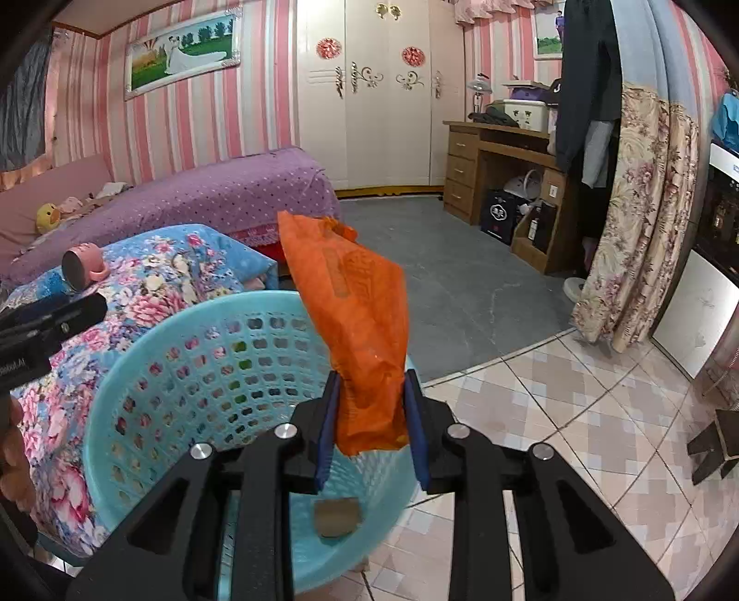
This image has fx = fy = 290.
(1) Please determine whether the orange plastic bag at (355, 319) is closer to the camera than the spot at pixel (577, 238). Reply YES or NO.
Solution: YES
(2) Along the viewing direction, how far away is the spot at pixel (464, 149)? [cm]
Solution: 172.3
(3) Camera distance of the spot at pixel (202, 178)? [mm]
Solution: 1185
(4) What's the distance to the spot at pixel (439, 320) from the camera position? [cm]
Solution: 103.0
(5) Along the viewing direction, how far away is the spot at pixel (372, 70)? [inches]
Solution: 71.8
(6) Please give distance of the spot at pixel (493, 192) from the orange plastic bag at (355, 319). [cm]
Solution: 188.9
